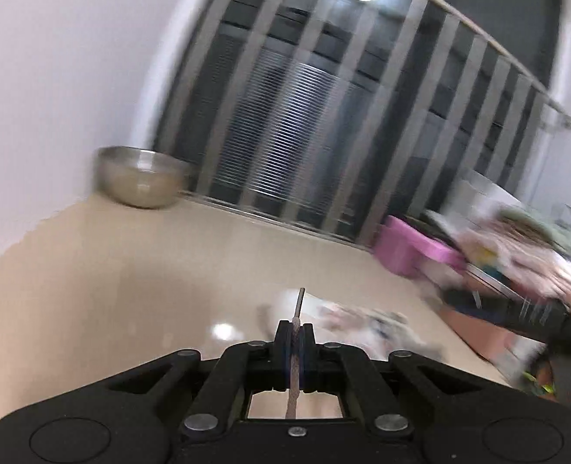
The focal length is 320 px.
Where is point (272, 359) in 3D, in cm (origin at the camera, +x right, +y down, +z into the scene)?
(-0.4, 4.0, 9.7)

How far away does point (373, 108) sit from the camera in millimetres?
897

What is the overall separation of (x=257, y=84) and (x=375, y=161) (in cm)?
42.5

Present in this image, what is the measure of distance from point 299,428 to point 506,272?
677mm

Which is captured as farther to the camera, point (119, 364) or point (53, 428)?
point (119, 364)

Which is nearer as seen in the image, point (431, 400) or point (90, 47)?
point (431, 400)

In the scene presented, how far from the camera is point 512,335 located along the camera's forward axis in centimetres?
48.3

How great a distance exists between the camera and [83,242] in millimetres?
451

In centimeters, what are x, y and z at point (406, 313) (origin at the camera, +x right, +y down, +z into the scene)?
(25.7, 17.0, 63.4)

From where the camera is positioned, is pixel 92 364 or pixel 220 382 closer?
pixel 220 382

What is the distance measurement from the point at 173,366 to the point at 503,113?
1.271 meters

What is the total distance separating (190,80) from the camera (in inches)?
31.32

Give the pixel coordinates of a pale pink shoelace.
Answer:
[295, 366]

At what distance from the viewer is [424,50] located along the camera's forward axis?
847mm

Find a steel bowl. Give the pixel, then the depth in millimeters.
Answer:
(141, 178), 625 millimeters

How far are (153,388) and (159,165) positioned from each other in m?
0.788

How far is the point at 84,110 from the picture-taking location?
0.496 metres

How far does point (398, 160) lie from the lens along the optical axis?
92.7 centimetres

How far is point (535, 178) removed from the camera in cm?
100.8

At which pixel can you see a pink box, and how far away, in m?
(414, 247), 0.832 m
